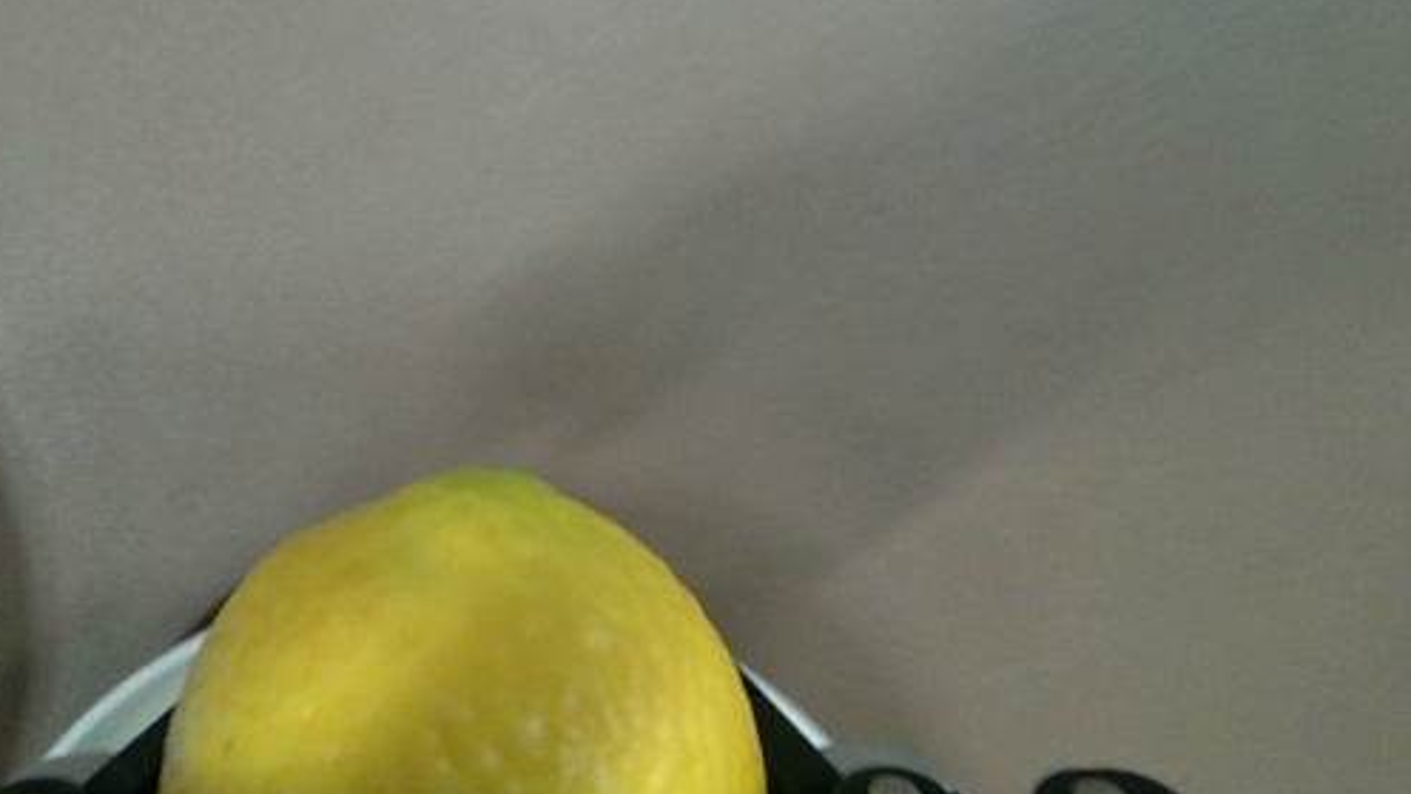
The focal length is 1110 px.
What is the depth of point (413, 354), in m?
0.217
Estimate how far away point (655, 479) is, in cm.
22.1
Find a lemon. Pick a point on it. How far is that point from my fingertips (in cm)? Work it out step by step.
Where the fingertips would meet: at (483, 661), depth ≈ 16.4 cm
Lemon: at (465, 718), depth ≈ 11.0 cm
Forward = object depth - fingertip depth = 11.0 - 16.4 = -5.4 cm
Right of the fingertips ≈ 0.2 cm
Down from the fingertips ≈ -1.4 cm
Distance = sqrt(forward^2 + right^2 + down^2) = sqrt((-5.4)^2 + 0.2^2 + (-1.4)^2) = 5.6 cm
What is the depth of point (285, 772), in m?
0.109
